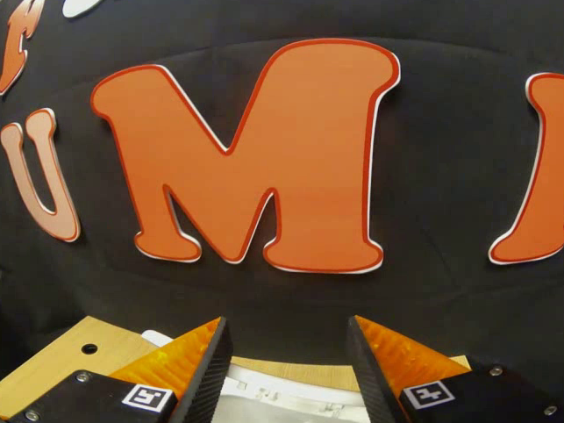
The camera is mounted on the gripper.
Q: What's the depth to point column 292, row 218? Give it in inches. Answer in a sentence.
A: The depth is 11.7 in.
Q: At what distance from the camera does point column 261, row 199 appear? Give it in inches. Answer in a sentence.
A: It's 11.5 in away.
Q: Is point column 367, row 260 more distant from the camera than 7 in? (yes/no)
A: yes
